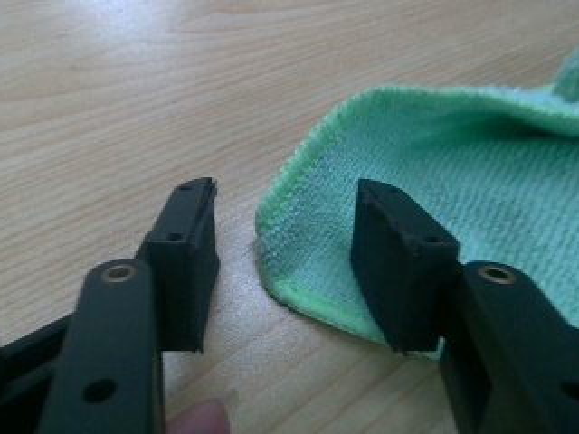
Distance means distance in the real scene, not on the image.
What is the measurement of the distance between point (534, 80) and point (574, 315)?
10.3cm

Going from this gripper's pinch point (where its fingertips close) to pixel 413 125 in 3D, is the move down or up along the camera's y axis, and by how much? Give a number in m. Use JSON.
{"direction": "up", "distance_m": 0.019}

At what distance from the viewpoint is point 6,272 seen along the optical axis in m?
0.102

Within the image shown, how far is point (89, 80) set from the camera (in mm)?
135

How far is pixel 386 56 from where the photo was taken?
0.510ft

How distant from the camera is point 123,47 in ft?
0.471

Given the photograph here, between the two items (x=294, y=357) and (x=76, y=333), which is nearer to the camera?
(x=76, y=333)

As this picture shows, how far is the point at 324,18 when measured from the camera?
16.2 cm

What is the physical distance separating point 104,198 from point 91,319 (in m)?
0.066

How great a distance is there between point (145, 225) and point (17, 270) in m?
0.036

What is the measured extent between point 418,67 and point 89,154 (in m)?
0.124

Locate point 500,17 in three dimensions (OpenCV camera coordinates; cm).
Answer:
(9.0, -8.5, 17.4)

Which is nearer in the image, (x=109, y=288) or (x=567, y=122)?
(x=109, y=288)

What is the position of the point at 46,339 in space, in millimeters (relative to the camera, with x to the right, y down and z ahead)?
(-42, 21, 64)

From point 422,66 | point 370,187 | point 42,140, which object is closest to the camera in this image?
point 370,187

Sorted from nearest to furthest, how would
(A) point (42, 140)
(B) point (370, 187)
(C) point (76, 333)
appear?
(C) point (76, 333), (B) point (370, 187), (A) point (42, 140)

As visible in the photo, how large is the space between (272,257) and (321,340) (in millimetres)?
26

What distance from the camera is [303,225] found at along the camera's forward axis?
9.7cm

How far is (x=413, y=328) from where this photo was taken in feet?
0.253

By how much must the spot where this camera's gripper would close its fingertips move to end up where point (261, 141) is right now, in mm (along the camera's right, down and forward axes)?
(-6, -20, 23)

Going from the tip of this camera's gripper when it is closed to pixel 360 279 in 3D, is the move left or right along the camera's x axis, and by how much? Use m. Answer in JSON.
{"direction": "right", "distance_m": 0.020}

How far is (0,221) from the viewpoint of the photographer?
0.353 ft

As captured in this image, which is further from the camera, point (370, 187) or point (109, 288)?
point (370, 187)

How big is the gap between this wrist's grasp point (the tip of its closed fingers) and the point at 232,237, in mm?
18

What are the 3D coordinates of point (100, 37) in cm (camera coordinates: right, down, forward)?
(-7.3, -6.9, 14.5)

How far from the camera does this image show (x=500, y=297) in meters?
0.066

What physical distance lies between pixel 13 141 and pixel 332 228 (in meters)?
0.106
